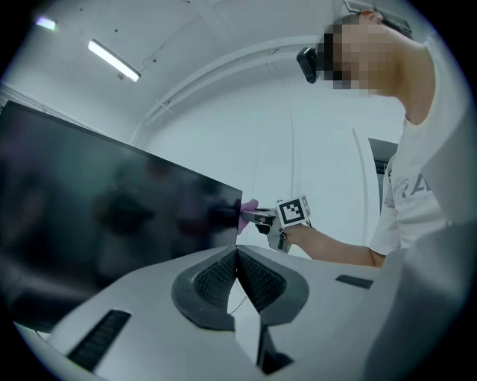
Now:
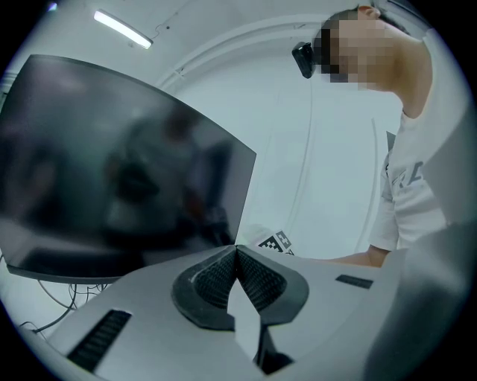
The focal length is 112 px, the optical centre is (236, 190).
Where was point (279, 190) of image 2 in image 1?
hidden
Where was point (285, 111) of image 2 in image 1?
[268, 137]
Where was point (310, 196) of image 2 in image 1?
hidden
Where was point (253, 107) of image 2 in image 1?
[237, 136]
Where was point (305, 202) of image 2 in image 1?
hidden
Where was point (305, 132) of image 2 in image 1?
[289, 155]
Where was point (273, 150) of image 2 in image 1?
[261, 177]
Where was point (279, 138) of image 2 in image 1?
[266, 165]
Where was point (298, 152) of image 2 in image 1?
[285, 175]
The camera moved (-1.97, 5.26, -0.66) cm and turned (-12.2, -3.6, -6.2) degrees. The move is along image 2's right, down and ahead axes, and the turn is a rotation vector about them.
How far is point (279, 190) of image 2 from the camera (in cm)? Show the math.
In image 1: hidden, so can't triangulate
Depth by eye ≈ 78.2 cm
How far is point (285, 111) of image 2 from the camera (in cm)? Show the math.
In image 1: (268, 137)
Lens distortion: too large to triangulate
Depth by eye ≈ 79.5 cm
